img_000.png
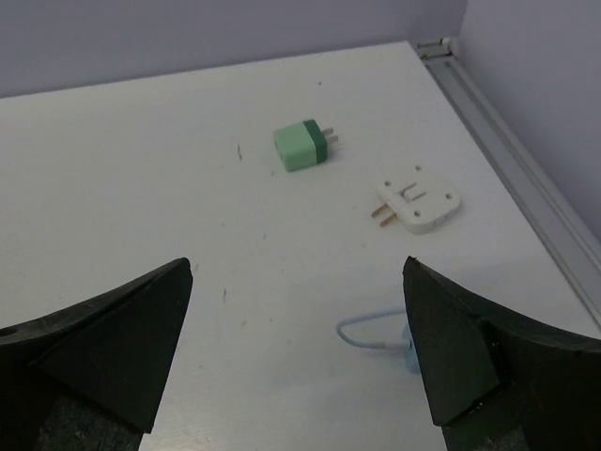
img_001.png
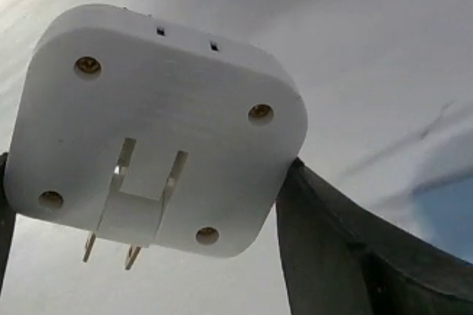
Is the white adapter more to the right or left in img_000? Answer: Right
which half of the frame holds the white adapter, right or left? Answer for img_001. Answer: Left
